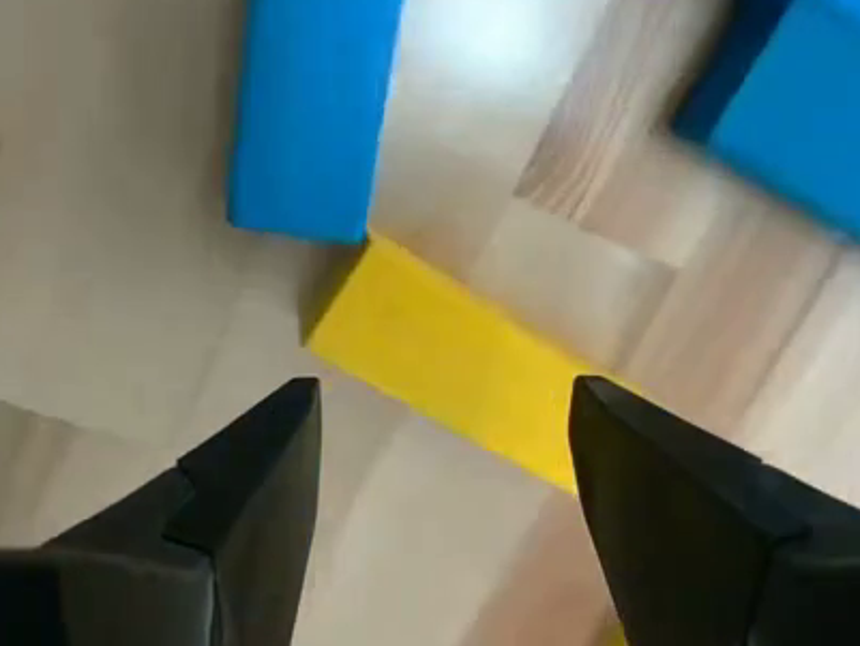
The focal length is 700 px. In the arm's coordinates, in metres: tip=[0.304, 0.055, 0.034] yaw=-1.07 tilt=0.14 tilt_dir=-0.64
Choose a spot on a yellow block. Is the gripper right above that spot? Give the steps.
Yellow block: at (440, 359)
Going straight down, the gripper lands at: (416, 346)
Gap right in the picture ≈ 0.004 m
Gap up in the picture ≈ -0.002 m
Picture right, in the arm's axes = (cos(yaw), sin(yaw)) = (cos(-1.07), sin(-1.07)) = (0.480, -0.877)
Picture up, in the arm's axes = (-sin(yaw), cos(yaw)) = (0.877, 0.480)
Move = gap right * picture right + gap up * picture up = 0.004 * (0.480, -0.877) + (-0.002) * (0.877, 0.480) = (0.000, -0.004) m
Target = tip + move = (0.304, 0.055) + (0.000, -0.004) = (0.304, 0.051) m
Length of the move = sqrt(0.000^2 + (-0.004)^2) = 0.004 m
Lined up (within 0.02 m)? 0.004 < 0.02, so yes
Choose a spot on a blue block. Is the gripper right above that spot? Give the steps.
Blue block: at (318, 61)
Going straight down, the gripper lands at: (416, 346)
Gap right in the picture ≈ -0.018 m
Gap up in the picture ≈ 0.052 m
Picture right, in the arm's axes = (cos(yaw), sin(yaw)) = (cos(-1.07), sin(-1.07)) = (0.480, -0.877)
Picture up, in the arm's axes = (-sin(yaw), cos(yaw)) = (0.877, 0.480)
Move = gap right * picture right + gap up * picture up = -0.018 * (0.480, -0.877) + 0.052 * (0.877, 0.480) = (0.037, 0.041) m
Target = tip + move = (0.304, 0.055) + (0.037, 0.041) = (0.341, 0.096) m
Length of the move = sqrt(0.037^2 + 0.041^2) = 0.055 m
Lined up (within 0.02 m)? 0.055 >= 0.02, so no
